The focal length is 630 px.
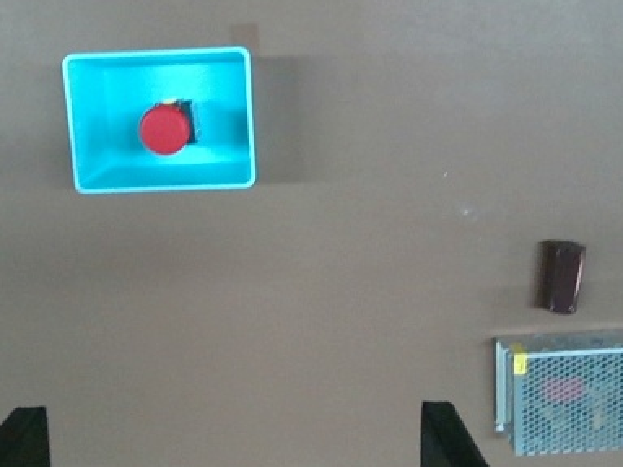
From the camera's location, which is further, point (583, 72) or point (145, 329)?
point (145, 329)

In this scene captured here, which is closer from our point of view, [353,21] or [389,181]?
[353,21]

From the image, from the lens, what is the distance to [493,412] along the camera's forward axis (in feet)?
2.060

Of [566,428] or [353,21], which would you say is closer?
[353,21]

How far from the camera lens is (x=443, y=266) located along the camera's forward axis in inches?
23.13

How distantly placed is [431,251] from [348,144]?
0.410 ft

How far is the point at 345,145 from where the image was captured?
1.825 ft

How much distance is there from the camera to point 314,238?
57.8 cm

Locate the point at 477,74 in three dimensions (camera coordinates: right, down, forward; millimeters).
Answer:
(143, -138, 543)

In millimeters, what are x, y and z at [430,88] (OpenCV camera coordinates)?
(103, -126, 545)

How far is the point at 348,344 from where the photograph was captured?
60.6 cm

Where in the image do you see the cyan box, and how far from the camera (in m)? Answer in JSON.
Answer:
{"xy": [88, 168], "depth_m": 0.502}

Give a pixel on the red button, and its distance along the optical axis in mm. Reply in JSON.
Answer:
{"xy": [163, 129], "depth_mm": 471}

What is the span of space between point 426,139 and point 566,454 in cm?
34.1

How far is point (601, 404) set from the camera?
23.15 inches

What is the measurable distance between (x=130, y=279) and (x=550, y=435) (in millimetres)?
408

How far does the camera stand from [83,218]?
56.8 centimetres

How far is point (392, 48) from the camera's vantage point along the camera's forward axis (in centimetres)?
53.5

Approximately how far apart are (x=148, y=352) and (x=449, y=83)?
1.218 feet
